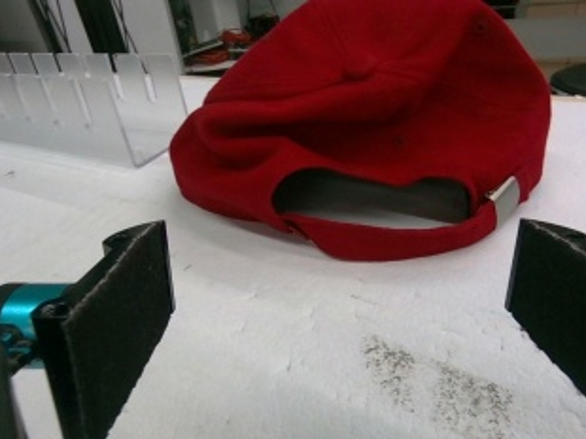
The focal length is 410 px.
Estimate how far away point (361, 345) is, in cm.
15.5
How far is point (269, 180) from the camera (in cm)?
19.2
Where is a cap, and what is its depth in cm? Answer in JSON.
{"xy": [386, 105], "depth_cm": 19.6}
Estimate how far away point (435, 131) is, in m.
0.214
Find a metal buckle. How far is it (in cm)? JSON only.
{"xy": [503, 199], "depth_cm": 19.4}
